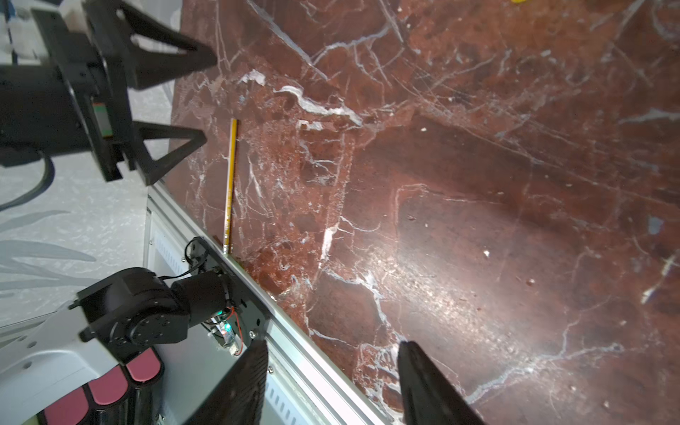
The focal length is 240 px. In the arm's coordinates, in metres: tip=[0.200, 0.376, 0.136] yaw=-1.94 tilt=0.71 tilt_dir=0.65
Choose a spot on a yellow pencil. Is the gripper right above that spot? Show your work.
Yellow pencil: at (232, 136)
Going straight down, the gripper lands at: (425, 265)
Error right in the picture: about -0.261 m
Error up in the picture: about 0.122 m
Picture right, in the arm's axes = (cos(yaw), sin(yaw)) = (cos(-1.94), sin(-1.94)) = (-0.361, -0.933)
Picture up, in the arm's axes = (-sin(yaw), cos(yaw)) = (0.933, -0.361)
Move = error right * picture right + error up * picture up = -0.261 * (-0.361, -0.933) + 0.122 * (0.933, -0.361) = (0.208, 0.199) m
Goal = tip + move = (0.200, 0.376) + (0.208, 0.199) = (0.408, 0.575) m
Length of the move = sqrt(0.208^2 + 0.199^2) = 0.288 m
Lined up (within 0.02 m)? 0.288 >= 0.02, so no
